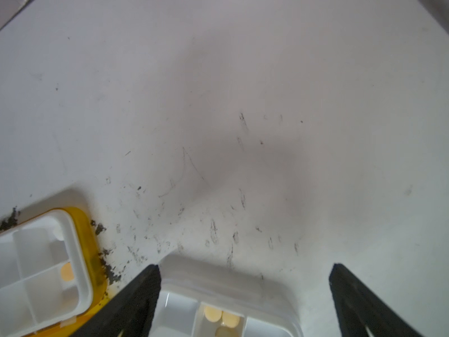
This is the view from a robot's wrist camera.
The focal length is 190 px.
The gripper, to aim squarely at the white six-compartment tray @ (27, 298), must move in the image down.
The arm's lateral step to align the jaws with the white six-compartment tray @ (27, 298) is 14.2 cm left.
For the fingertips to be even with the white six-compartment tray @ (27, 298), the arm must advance 1.0 cm.
